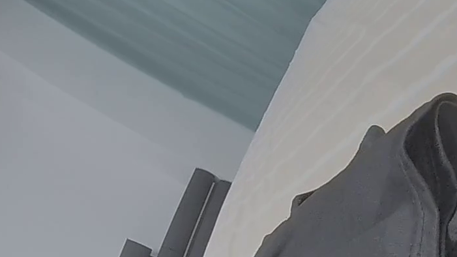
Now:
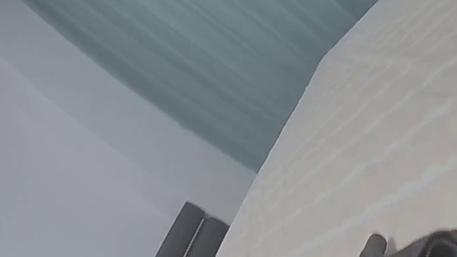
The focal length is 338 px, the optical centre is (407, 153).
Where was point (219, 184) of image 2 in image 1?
[225, 147]
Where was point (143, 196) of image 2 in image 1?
[155, 167]
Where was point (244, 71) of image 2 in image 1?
[240, 38]
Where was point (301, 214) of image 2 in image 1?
[277, 170]
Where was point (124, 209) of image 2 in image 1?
[138, 180]
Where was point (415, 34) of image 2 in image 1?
[374, 1]
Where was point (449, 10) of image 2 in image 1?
out of view
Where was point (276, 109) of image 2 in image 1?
[275, 72]
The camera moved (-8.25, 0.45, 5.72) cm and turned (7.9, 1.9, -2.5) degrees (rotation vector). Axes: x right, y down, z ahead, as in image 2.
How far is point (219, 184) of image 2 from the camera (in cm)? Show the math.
Same point in image 1: (225, 147)
Lens distortion: too large to triangulate
Estimated depth ≈ 220.1 cm
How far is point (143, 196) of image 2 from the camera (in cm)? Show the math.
Same point in image 1: (155, 167)
Lens distortion: too large to triangulate
Estimated depth ≈ 200.8 cm
